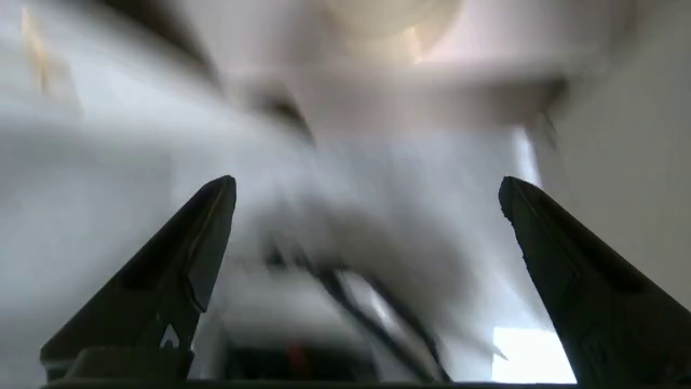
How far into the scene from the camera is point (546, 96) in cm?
44.5

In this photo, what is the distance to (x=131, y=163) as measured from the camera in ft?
2.54

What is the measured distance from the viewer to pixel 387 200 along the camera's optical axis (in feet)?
2.47

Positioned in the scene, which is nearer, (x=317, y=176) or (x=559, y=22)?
(x=559, y=22)

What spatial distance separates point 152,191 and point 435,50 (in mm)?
743

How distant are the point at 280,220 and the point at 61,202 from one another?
415 mm

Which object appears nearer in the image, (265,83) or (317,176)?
(265,83)

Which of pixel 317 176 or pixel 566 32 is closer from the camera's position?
pixel 566 32

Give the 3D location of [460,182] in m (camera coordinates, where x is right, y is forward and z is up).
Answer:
(0.234, 0.710, 0.024)

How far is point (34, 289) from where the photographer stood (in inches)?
24.03

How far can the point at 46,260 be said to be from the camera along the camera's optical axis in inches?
24.65

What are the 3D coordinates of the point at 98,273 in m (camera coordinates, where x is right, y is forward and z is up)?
(-0.504, 0.721, -0.165)

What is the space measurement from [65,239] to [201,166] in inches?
12.58

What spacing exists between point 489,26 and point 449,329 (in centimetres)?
58.5

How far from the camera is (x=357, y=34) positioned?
0.37m

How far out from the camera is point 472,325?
0.70 meters

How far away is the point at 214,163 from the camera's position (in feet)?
2.87

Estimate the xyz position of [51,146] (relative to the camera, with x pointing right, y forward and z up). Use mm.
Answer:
(-514, 614, 83)

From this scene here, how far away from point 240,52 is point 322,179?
1.371ft

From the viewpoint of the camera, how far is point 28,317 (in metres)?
0.60

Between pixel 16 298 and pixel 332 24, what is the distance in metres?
0.68
